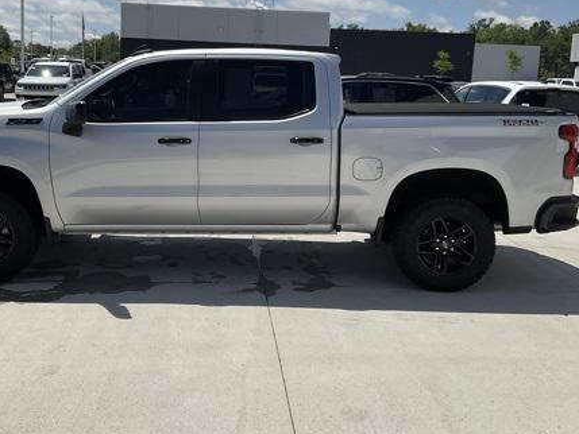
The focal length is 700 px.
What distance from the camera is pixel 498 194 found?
5896 millimetres

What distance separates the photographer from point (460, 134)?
5547 millimetres

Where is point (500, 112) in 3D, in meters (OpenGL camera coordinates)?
(1.67, 0.84, -5.69)

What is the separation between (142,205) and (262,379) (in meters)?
1.98

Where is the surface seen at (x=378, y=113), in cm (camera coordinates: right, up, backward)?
(71, 83, -565)

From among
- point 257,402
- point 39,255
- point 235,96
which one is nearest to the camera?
point 257,402

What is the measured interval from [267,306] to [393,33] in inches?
2441

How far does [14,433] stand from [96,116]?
275 centimetres

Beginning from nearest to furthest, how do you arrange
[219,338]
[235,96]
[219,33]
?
[219,338] < [235,96] < [219,33]

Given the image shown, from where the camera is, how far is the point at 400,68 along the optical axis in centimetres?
6553

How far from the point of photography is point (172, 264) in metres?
6.43

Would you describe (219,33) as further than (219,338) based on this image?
Yes

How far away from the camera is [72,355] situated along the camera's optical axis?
4.37 meters

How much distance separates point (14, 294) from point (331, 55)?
126 inches

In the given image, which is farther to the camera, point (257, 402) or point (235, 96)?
point (235, 96)

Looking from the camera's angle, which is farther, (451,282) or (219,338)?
(451,282)

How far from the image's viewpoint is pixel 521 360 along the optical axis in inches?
182

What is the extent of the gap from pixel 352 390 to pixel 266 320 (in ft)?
3.87

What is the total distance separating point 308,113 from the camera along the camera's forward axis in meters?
5.55

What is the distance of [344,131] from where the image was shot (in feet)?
18.1

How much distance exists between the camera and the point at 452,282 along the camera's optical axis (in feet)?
19.2

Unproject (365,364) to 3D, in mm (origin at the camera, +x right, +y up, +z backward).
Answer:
(462, -910, -4441)

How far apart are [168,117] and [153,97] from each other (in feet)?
0.70
